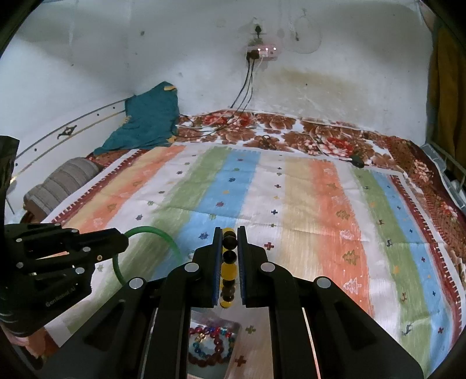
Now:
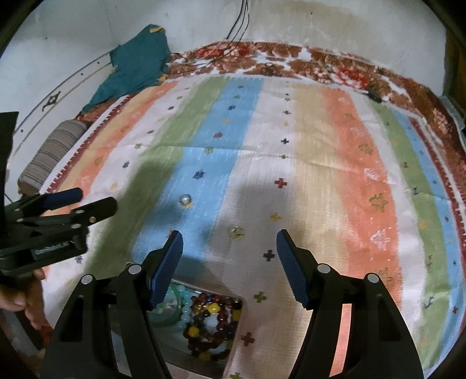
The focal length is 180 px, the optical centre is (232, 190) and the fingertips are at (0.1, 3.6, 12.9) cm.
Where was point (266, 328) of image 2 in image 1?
[256, 352]
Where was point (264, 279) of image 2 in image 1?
[253, 316]
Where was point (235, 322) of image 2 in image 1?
[231, 348]
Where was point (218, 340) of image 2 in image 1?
[214, 359]
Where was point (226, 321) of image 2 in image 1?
[223, 346]
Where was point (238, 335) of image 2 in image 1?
[232, 358]
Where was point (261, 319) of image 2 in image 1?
[251, 346]
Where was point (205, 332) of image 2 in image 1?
[203, 353]
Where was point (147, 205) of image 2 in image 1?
[157, 257]
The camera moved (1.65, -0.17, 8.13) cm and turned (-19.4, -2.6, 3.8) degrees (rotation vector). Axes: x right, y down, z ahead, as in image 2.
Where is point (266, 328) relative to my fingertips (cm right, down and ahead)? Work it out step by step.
Same point in image 1: (256, 352)
Lens distortion: too large to triangulate
Depth by eye ~ 16.3 cm
Right of the camera ~ 4.0 cm
Down from the camera ~ 16.3 cm
From the fingertips = (right, down, depth) - fingertips = (4.0, 16.3, 16.3) - (0.1, 3.6, 12.9) = (3.9, 12.7, 3.4) cm
Between the fingers? no
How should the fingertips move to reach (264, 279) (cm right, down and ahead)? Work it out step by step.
Same point in image 1: (253, 316)
Lens distortion: too large to triangulate
Depth by eye ~ 20.4 cm
Right of the camera ~ 4.0 cm
Down from the camera ~ 11.2 cm
From the fingertips = (right, down, depth) - fingertips = (4.0, 11.2, 20.4) - (0.1, 3.6, 12.9) = (3.9, 7.6, 7.5) cm
Between the fingers? no
